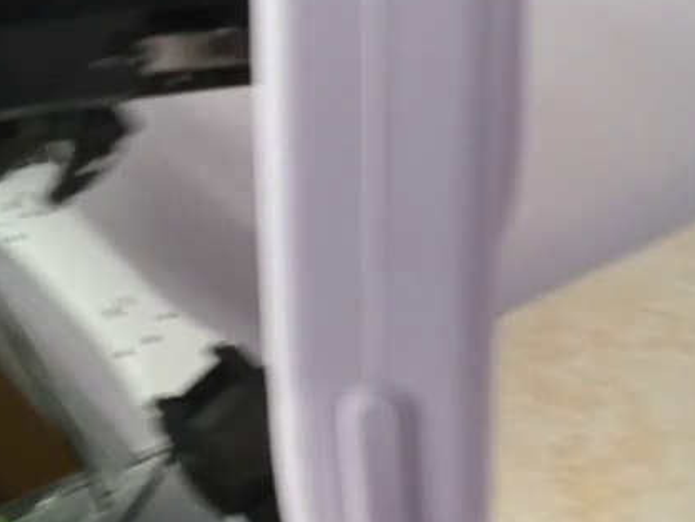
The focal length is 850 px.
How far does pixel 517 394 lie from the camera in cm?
58.3

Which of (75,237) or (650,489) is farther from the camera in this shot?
(75,237)

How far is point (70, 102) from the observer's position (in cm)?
18.8

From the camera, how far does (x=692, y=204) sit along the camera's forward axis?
0.680m

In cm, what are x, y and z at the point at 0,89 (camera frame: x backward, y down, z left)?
(-18.3, -3.9, 7.8)

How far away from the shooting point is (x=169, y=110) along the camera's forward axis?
0.673 metres

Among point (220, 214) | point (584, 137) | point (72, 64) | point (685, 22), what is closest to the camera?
point (72, 64)

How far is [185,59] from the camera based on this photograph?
19.2 cm

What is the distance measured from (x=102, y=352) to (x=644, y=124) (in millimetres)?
529

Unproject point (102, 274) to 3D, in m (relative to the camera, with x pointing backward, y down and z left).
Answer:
(-0.514, 0.008, 0.151)

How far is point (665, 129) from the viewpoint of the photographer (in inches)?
25.59

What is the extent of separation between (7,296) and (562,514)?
1.804 feet

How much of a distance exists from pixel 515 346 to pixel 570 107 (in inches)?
7.53

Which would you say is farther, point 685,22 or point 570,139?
point 570,139

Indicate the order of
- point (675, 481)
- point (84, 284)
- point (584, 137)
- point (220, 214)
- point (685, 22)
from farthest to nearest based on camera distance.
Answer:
point (220, 214), point (584, 137), point (685, 22), point (84, 284), point (675, 481)

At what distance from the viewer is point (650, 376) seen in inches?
20.48

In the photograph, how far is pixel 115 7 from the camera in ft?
0.589

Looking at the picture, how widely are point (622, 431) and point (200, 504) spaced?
1.176 feet

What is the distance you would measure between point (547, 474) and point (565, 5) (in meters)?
0.342

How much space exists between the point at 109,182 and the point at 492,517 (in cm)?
42.3

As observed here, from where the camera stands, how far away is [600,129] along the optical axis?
25.75 inches

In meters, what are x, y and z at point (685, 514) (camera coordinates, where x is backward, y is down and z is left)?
(-0.416, 0.133, -0.177)

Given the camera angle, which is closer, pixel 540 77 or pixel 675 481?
pixel 675 481
